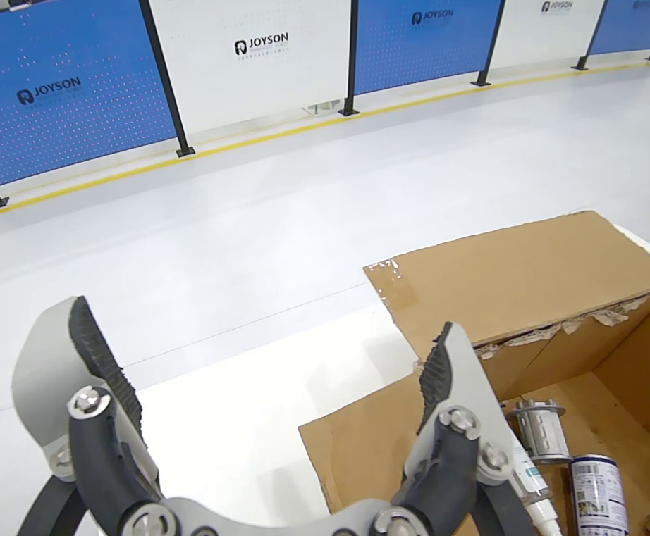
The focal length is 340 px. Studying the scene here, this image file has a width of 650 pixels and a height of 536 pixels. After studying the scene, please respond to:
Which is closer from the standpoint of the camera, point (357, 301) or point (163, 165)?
point (357, 301)

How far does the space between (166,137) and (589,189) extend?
281.4 cm

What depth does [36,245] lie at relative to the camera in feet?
5.92

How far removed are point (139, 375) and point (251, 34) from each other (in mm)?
2403

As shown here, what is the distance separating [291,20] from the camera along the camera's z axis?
2.52 metres

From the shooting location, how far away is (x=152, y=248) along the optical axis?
176.8 centimetres

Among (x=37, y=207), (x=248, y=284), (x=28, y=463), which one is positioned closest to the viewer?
(x=28, y=463)

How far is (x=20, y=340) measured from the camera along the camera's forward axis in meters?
1.30

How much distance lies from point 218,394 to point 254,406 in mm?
54

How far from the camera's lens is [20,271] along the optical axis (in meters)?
1.64

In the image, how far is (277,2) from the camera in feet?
7.92

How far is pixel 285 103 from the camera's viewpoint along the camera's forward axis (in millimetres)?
2833

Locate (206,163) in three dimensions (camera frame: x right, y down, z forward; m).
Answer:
(-0.869, -0.781, 2.495)

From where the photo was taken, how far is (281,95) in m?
2.78

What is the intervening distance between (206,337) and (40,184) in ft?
7.03

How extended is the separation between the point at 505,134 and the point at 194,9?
2.32m

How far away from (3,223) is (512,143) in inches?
141.08

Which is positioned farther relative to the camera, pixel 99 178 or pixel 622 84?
pixel 622 84

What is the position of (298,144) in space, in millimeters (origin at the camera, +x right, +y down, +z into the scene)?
(-206, -941, 2694)

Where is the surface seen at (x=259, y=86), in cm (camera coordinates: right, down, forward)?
(-49.8, -137.7, 267.0)

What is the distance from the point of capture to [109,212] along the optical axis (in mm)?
2047

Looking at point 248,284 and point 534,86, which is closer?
point 248,284

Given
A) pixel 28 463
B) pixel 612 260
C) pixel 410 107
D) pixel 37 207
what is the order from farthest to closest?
pixel 410 107 → pixel 37 207 → pixel 28 463 → pixel 612 260
